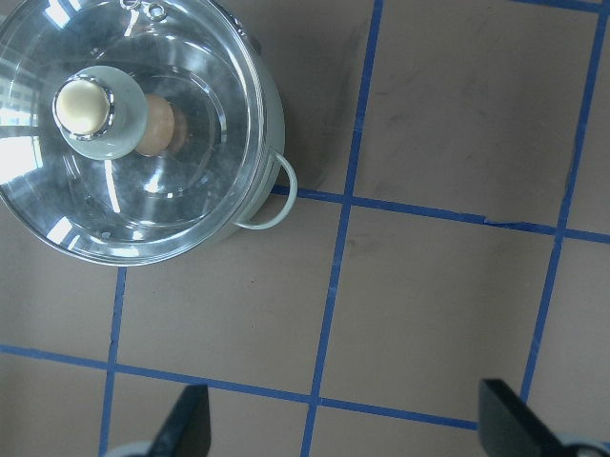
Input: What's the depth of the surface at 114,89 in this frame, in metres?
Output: 0.309
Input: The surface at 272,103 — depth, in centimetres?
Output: 37.7
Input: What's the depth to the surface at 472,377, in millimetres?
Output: 507
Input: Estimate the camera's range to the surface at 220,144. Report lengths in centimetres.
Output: 42.5
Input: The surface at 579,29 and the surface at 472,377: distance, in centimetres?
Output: 39.8
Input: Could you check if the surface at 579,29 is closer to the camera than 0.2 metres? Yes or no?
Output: No
